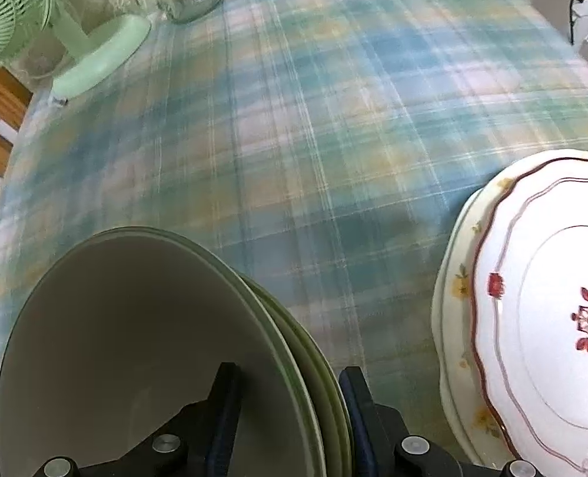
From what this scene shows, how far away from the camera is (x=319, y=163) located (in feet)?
0.831

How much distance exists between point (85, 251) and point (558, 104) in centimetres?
33.7

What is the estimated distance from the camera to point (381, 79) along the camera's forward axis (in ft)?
0.905

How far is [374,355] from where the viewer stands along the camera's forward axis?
7.54 inches

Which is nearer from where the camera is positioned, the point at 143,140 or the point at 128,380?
the point at 128,380

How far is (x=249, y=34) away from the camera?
347 mm

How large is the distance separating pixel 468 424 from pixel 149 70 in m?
0.441

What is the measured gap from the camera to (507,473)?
5.8 centimetres

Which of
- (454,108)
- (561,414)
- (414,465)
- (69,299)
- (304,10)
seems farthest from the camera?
(304,10)

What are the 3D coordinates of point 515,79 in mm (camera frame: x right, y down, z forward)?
(190, -144, 250)

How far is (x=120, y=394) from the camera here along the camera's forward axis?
0.123m

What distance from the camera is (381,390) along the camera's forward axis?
18.3 cm

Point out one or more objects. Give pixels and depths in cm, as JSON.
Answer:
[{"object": "yellow-flowered plate", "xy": [456, 286], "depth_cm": 15.6}]

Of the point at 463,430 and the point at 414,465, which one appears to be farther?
the point at 463,430

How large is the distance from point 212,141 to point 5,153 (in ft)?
2.135

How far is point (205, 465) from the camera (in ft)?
0.213

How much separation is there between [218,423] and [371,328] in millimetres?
135

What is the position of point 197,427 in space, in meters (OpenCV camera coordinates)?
(-0.024, 0.045, 0.077)
